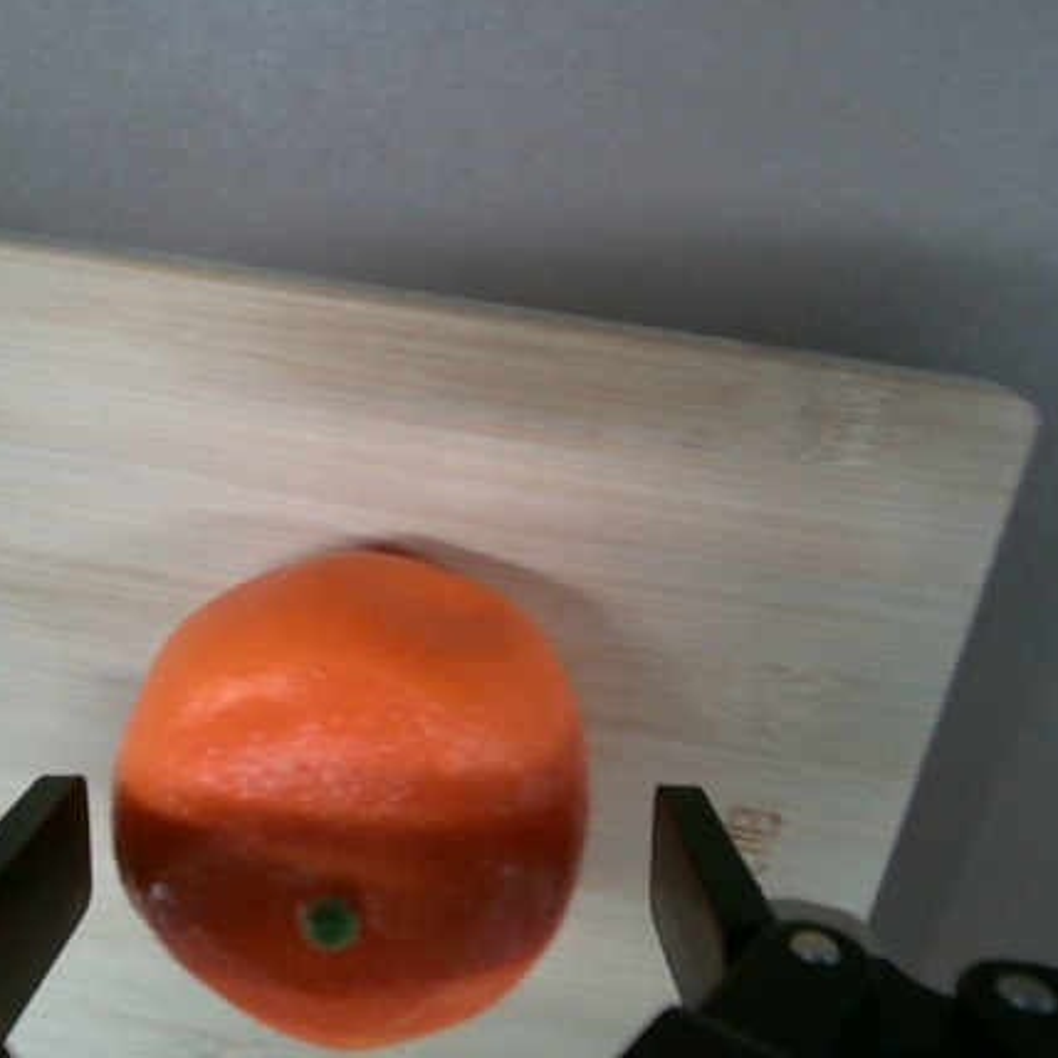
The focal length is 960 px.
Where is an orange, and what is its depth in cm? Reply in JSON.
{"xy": [352, 799], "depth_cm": 12.8}
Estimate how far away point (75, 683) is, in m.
0.19
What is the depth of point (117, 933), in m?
0.21
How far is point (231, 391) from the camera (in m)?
0.17
